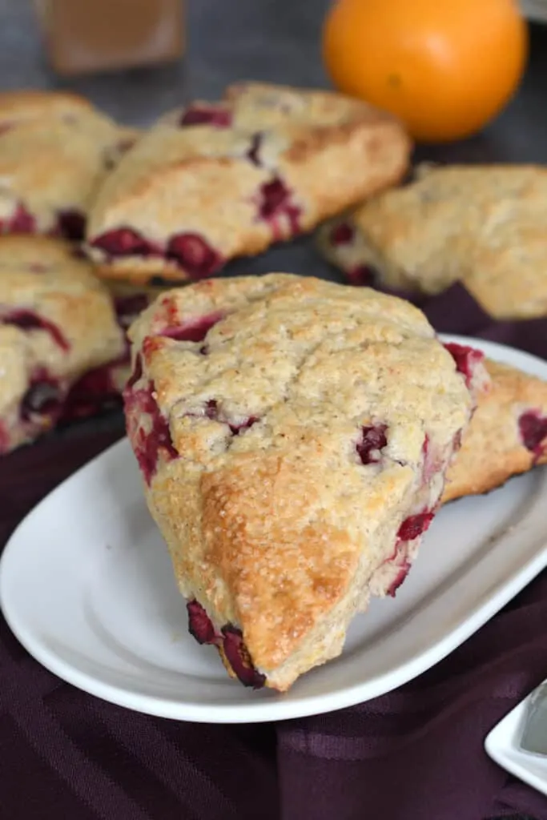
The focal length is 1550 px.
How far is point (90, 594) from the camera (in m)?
0.357
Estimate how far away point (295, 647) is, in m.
0.306
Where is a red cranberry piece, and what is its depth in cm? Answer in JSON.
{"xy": [151, 436], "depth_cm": 35.2}
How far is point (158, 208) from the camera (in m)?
0.463
